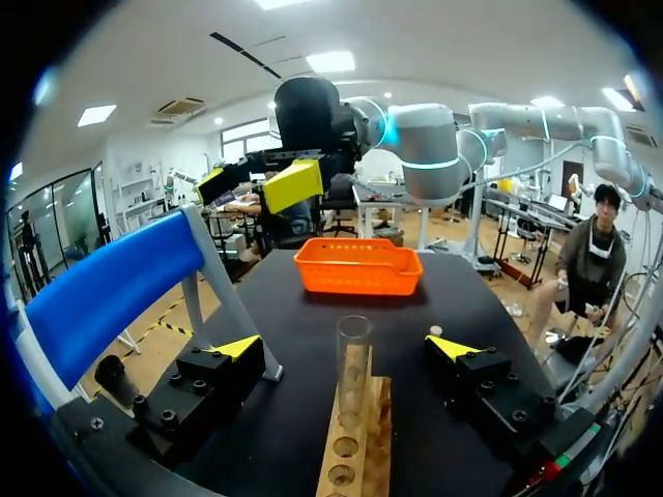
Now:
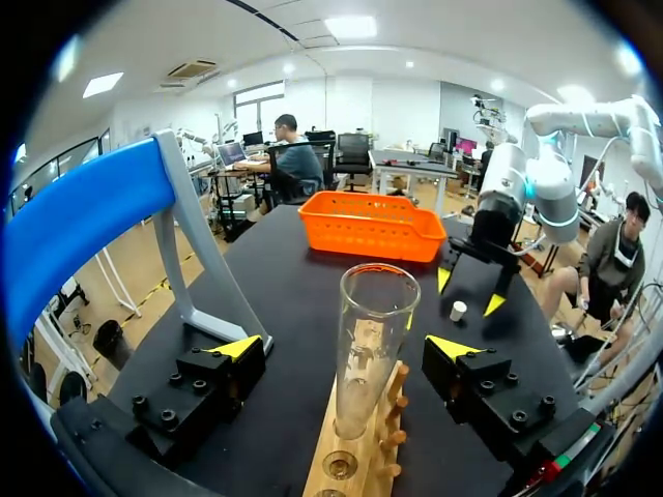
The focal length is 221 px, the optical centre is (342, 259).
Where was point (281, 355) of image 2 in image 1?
[290, 379]
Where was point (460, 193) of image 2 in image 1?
[444, 217]
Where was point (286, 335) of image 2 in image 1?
[293, 364]
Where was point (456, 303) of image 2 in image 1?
[433, 327]
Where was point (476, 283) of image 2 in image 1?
[453, 306]
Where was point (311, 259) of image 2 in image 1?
[307, 300]
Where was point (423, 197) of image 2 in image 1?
[408, 226]
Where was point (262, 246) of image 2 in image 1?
[263, 290]
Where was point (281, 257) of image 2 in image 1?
[281, 299]
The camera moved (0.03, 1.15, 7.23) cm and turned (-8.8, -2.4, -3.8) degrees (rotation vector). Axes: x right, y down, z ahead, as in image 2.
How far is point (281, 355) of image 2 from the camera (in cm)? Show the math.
In image 1: (290, 379)
Lens distortion: too large to triangulate
Depth: about 25.5 cm
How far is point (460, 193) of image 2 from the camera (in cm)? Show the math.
In image 1: (444, 217)
Lens distortion: too large to triangulate
Depth: about 390.4 cm
